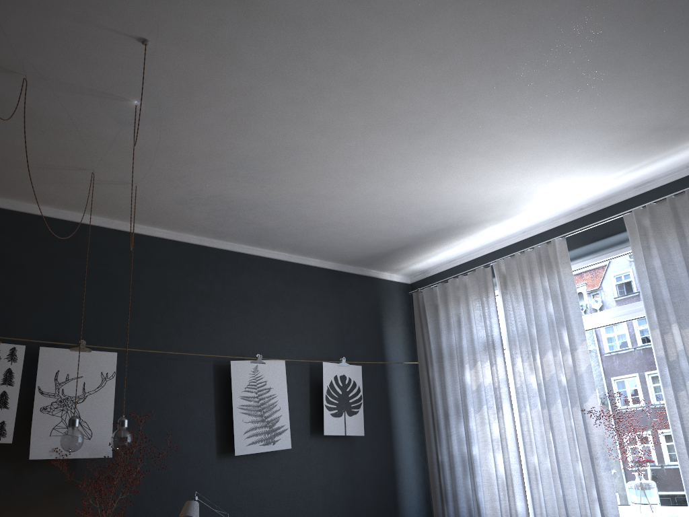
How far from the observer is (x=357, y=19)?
244 cm

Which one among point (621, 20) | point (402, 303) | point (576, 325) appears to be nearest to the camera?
point (621, 20)

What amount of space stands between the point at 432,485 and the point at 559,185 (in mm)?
2653

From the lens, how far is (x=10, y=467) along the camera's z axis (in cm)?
338

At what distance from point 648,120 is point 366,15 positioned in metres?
1.86

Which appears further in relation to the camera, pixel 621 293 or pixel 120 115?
pixel 621 293

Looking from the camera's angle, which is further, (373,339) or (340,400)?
(373,339)

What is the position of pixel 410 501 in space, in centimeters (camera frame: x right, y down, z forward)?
(56, 198, 507)

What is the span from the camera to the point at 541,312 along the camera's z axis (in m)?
4.42

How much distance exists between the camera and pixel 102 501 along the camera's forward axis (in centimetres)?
333

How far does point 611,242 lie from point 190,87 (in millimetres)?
3171

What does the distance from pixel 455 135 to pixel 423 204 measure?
3.02ft

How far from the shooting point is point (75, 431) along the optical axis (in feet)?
9.79

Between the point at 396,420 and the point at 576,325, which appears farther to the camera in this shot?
the point at 396,420

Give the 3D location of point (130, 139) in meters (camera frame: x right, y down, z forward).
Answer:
(-1.15, -0.69, 3.19)

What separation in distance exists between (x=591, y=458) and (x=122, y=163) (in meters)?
3.47

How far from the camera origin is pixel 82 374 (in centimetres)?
367

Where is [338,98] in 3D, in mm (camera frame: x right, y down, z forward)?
(-28, -838, 2953)

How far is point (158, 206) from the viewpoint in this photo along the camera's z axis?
13.1 feet

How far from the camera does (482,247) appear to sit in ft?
16.9

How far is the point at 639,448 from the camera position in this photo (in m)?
4.10

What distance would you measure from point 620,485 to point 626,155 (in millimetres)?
2263

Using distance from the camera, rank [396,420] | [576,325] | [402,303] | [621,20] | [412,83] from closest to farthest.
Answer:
[621,20] < [412,83] < [576,325] < [396,420] < [402,303]
